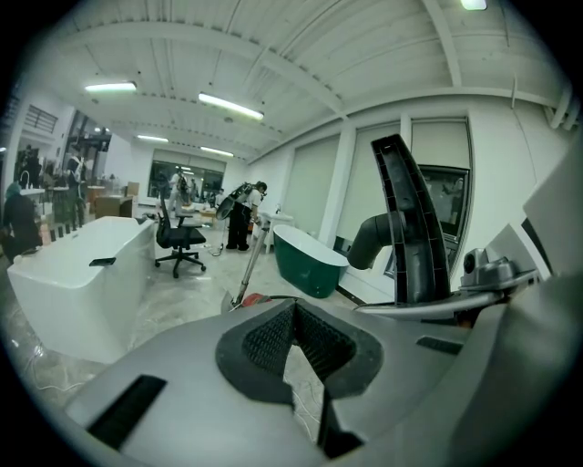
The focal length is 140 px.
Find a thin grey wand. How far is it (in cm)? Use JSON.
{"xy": [248, 269], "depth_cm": 65.4}
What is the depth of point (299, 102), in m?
1.893
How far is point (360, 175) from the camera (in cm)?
186.7
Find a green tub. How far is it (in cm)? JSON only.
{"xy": [310, 259], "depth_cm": 152.5}
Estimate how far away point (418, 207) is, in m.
0.120
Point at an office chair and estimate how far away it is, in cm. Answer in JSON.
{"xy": [178, 242], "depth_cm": 126.3}
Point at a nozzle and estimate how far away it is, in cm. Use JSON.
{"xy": [411, 228], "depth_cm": 11.8}
